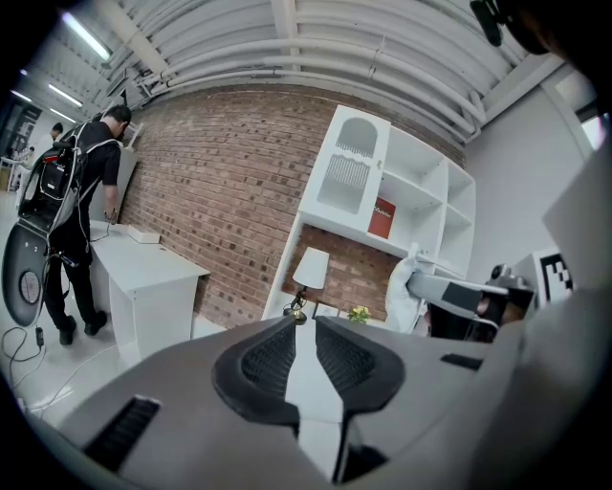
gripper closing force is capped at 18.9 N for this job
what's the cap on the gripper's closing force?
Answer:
the closing force is capped at 18.9 N.
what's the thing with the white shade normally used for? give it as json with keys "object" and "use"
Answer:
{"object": "lamp", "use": "lighting up a room or desk"}
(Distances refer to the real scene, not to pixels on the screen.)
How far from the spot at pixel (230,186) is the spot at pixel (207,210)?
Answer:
approx. 25.5 centimeters
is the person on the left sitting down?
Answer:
no, they're standing
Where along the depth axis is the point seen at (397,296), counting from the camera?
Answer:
approx. 13.2 centimeters
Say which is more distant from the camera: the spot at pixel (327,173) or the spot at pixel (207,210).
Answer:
the spot at pixel (207,210)
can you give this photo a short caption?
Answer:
gripper view of a white desk and shelves by a brick wall
